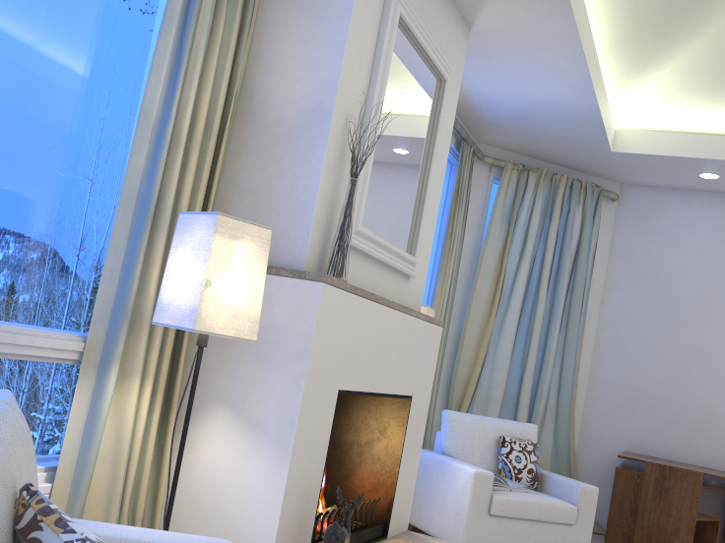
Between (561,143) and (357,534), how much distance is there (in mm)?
3278

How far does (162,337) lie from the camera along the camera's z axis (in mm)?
2559

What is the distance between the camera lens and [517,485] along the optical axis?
4648mm

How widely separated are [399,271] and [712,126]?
3009mm

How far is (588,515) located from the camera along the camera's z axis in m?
4.69

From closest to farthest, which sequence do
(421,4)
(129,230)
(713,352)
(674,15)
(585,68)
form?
(129,230), (421,4), (585,68), (674,15), (713,352)

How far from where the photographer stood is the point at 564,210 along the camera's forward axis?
6201 mm

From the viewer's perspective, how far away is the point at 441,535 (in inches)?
179

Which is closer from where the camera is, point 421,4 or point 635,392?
point 421,4

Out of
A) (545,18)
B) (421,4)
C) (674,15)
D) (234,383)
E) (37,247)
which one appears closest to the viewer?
(37,247)

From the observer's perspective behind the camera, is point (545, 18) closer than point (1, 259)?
No

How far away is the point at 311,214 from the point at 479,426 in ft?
8.30

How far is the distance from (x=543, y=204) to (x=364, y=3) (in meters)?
3.41

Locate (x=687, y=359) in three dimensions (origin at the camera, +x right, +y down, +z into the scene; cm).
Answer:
(225, 61, 616)

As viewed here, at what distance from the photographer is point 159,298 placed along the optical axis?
2362mm

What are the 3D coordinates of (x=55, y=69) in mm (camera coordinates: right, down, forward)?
(-809, -534, 2273)

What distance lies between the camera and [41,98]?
2.24m

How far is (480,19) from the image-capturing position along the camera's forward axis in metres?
4.00

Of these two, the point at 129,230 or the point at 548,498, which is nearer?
the point at 129,230

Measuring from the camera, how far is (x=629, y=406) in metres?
6.23

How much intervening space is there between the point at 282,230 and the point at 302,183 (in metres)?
0.17

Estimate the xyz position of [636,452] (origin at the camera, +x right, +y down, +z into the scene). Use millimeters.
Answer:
(1911, 1263, 6166)

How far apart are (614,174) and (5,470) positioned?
18.4ft
